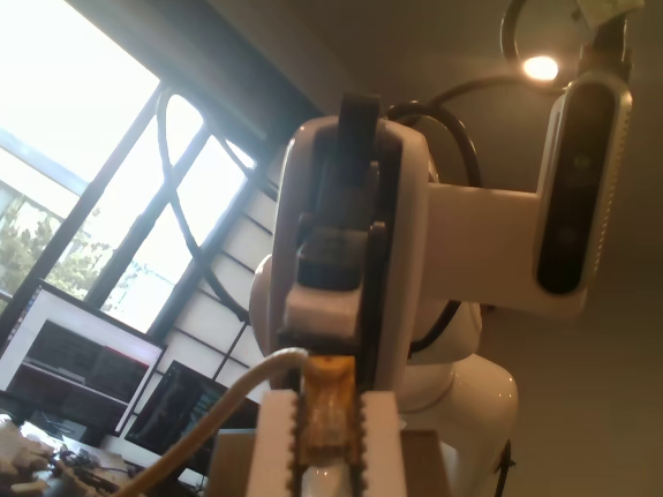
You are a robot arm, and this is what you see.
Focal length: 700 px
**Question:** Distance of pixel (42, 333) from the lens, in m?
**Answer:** 2.0

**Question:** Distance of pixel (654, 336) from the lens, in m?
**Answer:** 3.3

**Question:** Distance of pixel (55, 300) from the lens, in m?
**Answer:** 2.0

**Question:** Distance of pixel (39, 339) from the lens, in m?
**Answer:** 2.0

